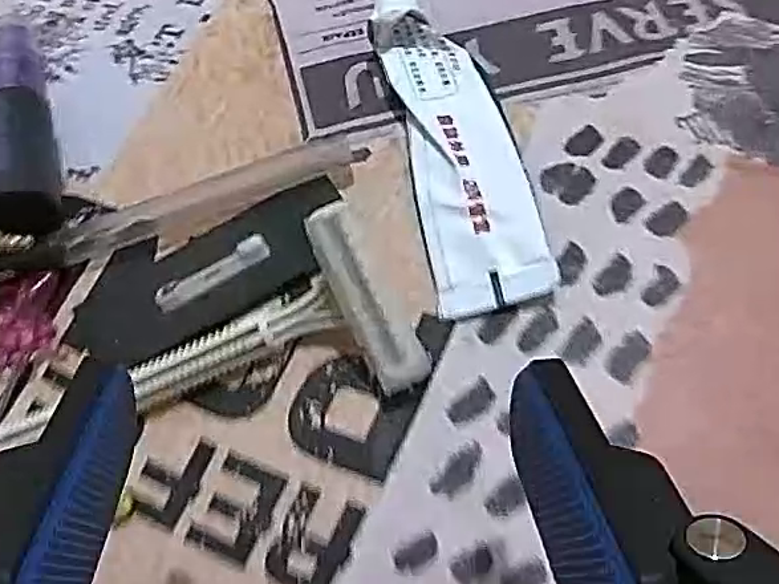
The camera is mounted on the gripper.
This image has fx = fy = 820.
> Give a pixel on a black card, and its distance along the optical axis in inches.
(207, 283), 8 inches
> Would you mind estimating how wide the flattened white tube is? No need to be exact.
Around 1 inch
